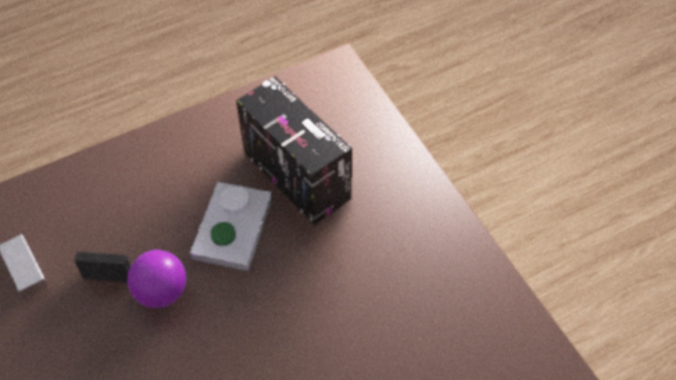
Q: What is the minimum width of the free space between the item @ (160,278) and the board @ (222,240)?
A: 26 mm.
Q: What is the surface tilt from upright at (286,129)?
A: 90°.
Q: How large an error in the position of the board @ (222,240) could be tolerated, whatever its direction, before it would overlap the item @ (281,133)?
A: 15 mm.
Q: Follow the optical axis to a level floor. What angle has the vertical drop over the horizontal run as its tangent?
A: 56°.
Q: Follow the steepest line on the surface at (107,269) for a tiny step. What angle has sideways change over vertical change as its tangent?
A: 1°.
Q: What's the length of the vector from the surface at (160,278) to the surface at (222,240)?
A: 104 mm.
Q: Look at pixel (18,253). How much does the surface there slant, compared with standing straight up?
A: 89°.
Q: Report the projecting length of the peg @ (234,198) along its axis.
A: 11 mm.
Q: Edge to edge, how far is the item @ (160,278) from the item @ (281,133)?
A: 166 mm.
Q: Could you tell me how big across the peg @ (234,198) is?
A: 36 mm.
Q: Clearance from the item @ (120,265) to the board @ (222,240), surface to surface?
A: 71 mm.
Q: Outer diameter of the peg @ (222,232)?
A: 31 mm.
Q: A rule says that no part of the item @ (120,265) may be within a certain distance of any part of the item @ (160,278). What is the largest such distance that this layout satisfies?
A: 7 mm.
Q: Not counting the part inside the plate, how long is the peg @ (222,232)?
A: 7 mm.
